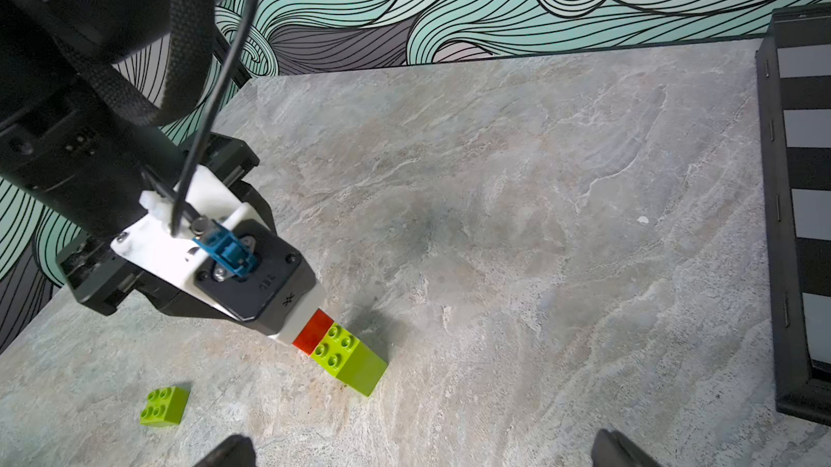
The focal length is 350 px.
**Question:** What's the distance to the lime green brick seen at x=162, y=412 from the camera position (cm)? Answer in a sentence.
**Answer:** In this image, the depth of the lime green brick seen at x=162, y=412 is roughly 34.7 centimetres.

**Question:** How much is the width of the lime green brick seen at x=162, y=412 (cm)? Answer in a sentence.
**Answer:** A gripper closing on the lime green brick seen at x=162, y=412 needs an opening of about 4.1 centimetres.

